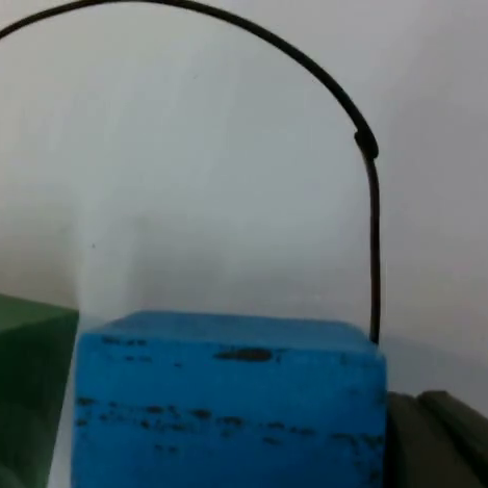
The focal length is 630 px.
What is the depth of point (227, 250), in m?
0.157
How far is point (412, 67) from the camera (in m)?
0.151
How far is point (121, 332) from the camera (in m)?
0.109
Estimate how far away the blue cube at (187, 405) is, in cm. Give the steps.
Actual size ≈ 5.0 cm
Edge pixels: (74, 405), (385, 405)
Apparent size = 385 - 74 = 311 px
Distance = focal length · actual size / apparent size = 630 · 5.0 / 311 = 10.1 cm
